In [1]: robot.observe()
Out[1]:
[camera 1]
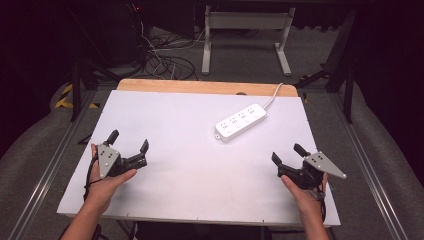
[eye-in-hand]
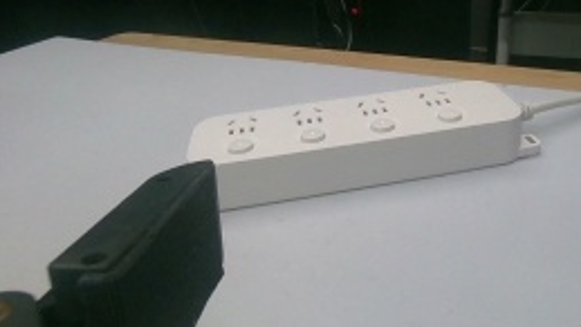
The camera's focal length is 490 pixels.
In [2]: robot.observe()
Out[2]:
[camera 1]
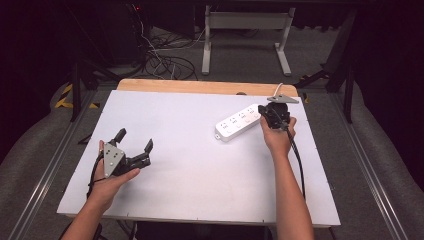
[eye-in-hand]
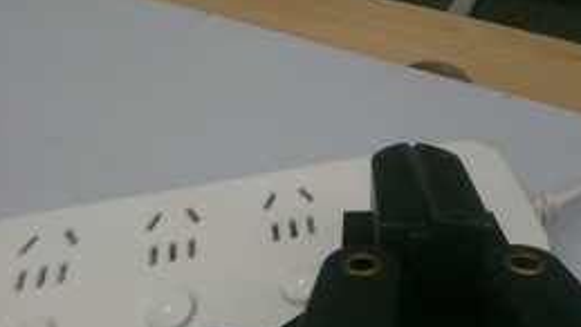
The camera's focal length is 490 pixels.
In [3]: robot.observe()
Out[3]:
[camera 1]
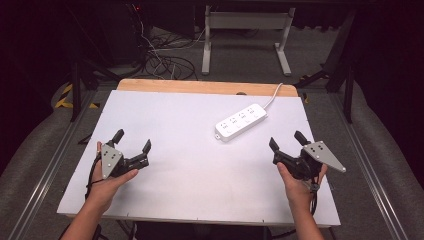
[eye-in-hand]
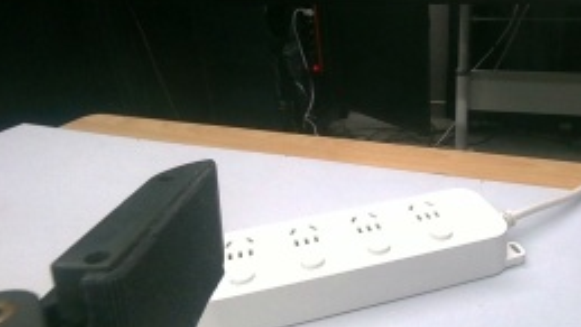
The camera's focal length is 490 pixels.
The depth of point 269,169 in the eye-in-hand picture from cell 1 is 27.8cm.
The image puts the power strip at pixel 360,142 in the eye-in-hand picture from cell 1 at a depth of 27.4cm.
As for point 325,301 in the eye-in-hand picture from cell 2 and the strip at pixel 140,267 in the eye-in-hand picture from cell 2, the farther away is the strip at pixel 140,267 in the eye-in-hand picture from cell 2.
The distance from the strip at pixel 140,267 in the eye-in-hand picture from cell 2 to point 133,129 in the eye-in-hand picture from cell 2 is 11.5cm.
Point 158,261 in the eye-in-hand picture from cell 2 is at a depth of 17.4cm.
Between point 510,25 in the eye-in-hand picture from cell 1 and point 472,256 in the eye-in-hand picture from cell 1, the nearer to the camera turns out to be point 472,256 in the eye-in-hand picture from cell 1.
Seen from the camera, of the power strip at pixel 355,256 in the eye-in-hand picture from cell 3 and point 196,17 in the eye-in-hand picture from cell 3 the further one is point 196,17 in the eye-in-hand picture from cell 3.
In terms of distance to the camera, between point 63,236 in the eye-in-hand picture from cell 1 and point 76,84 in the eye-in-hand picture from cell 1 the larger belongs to point 76,84 in the eye-in-hand picture from cell 1.
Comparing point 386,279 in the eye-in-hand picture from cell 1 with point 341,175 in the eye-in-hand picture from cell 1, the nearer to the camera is point 386,279 in the eye-in-hand picture from cell 1.
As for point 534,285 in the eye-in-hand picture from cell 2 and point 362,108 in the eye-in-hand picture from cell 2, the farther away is point 362,108 in the eye-in-hand picture from cell 2.
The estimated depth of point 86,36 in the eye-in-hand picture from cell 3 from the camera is 136.1cm.
